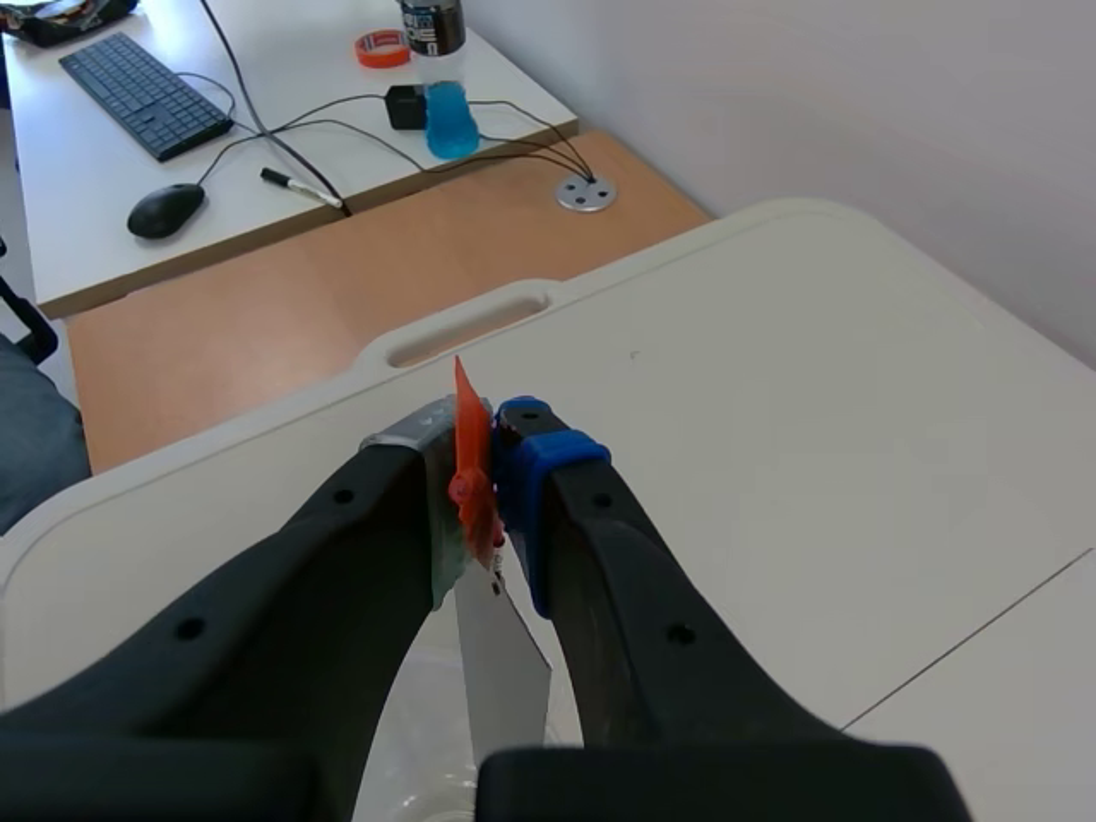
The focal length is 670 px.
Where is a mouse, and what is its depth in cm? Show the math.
Pixel: (161, 213)
Edges: (138, 235), (189, 184)
Span in pixels = √((189 - 138)² + (235 - 184)²) = 72 px
Real span ≈ 9.0 cm
Depth = focal length × real span / span in pixels = 670 × 9.0 / 72 = 83.8 cm
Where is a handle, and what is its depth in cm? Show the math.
Pixel: (519, 300)
Edges: (355, 369), (558, 283)
Span in pixels = √((558 - 355)² + (369 - 283)²) = 220 px
Real span ≈ 13.2 cm
Depth = focal length × real span / span in pixels = 670 × 13.2 / 220 = 40.2 cm
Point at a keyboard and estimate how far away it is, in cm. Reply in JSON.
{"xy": [168, 119], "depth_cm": 92.9}
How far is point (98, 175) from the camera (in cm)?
87.8
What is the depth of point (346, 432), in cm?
34.2
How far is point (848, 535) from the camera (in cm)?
29.7
